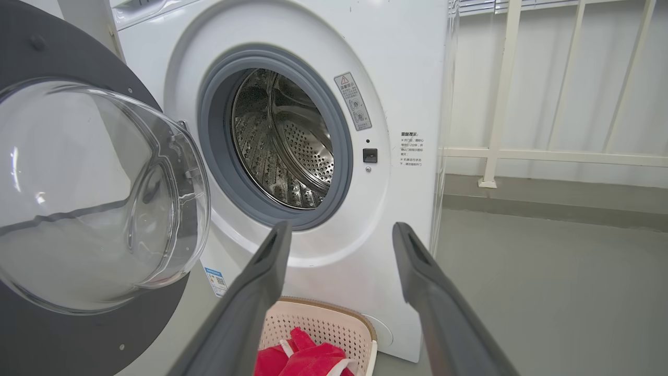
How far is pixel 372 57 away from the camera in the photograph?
31.4 centimetres

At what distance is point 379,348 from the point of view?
1.714ft

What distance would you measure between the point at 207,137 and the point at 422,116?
408 mm

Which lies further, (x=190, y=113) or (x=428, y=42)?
(x=190, y=113)

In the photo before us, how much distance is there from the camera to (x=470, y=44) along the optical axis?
37.10 inches

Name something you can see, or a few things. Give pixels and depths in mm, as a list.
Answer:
- basket (323,318): 528 mm
- white railing (522,153): 982 mm

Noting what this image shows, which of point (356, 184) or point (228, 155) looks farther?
point (228, 155)

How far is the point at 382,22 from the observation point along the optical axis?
295mm

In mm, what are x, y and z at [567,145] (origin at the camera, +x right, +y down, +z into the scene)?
(916, -157, 966)

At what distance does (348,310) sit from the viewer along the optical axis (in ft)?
1.65

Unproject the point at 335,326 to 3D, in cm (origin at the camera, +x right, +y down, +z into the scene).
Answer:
(0.7, 28.7, 51.9)

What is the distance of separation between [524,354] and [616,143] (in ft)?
2.96

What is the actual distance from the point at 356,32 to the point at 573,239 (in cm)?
98.3

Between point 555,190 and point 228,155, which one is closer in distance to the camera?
point 228,155

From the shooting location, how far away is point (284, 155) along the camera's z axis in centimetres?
77.9

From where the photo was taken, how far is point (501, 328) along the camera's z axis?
562 mm

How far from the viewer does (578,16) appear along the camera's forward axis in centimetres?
77.7

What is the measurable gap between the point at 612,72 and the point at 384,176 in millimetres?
1062
